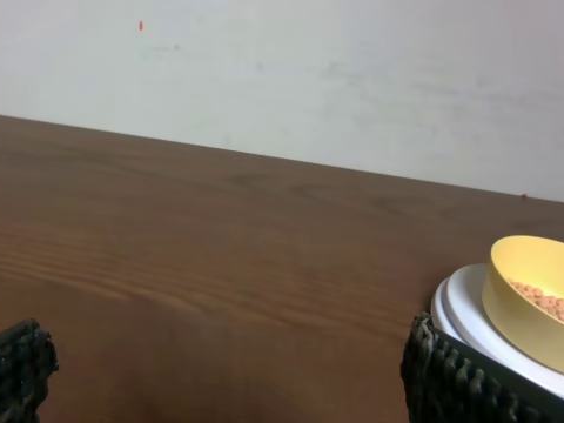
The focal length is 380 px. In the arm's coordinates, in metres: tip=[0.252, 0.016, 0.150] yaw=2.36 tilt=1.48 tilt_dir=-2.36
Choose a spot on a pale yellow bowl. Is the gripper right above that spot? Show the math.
Pale yellow bowl: at (539, 262)
Spot straight below the gripper: below the picture
Offset right in the picture: about 0.270 m
Offset up in the picture: about 0.188 m
Picture right, in the arm's axes = (cos(yaw), sin(yaw)) = (cos(2.36), sin(2.36)) = (-0.710, 0.704)
Picture up, in the arm's axes = (-sin(yaw), cos(yaw)) = (-0.704, -0.710)
Move = offset right * picture right + offset up * picture up = 0.270 * (-0.710, 0.704) + 0.188 * (-0.704, -0.710) = (-0.324, 0.057) m
Goal = tip + move = (0.252, 0.016) + (-0.324, 0.057) = (-0.072, 0.073) m
Length of the move = sqrt((-0.324)^2 + 0.057^2) = 0.329 m
Lined up (within 0.02 m)? 0.329 >= 0.02, so no
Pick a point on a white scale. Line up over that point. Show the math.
White scale: at (458, 315)
Spot straight below the gripper: below the picture
Offset right in the picture: about 0.197 m
Offset up in the picture: about 0.153 m
Picture right, in the arm's axes = (cos(yaw), sin(yaw)) = (cos(2.36), sin(2.36)) = (-0.710, 0.704)
Picture up, in the arm's axes = (-sin(yaw), cos(yaw)) = (-0.704, -0.710)
Move = offset right * picture right + offset up * picture up = 0.197 * (-0.710, 0.704) + 0.153 * (-0.704, -0.710) = (-0.248, 0.030) m
Goal = tip + move = (0.252, 0.016) + (-0.248, 0.030) = (0.004, 0.046) m
Length of the move = sqrt((-0.248)^2 + 0.030^2) = 0.250 m
Lined up to begin with (within 0.02 m)? 0.250 >= 0.02, so no
